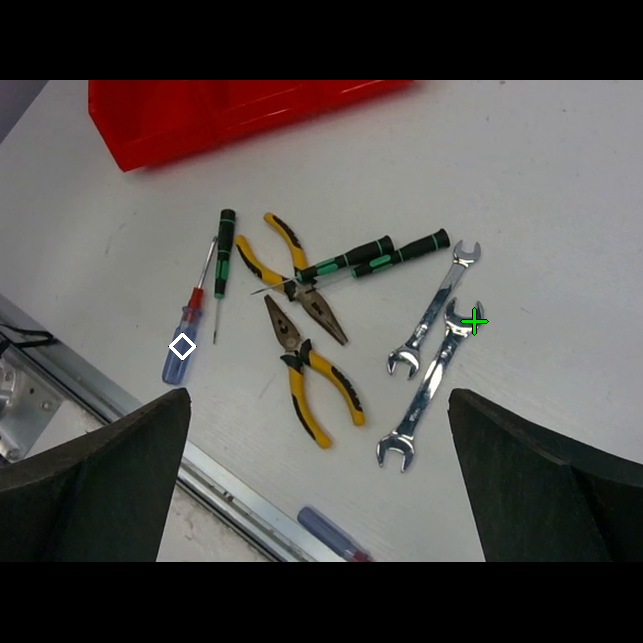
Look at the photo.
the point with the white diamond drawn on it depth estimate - 0.44 m.
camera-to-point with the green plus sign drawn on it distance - 0.40 m.
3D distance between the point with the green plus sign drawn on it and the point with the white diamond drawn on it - 0.29 m.
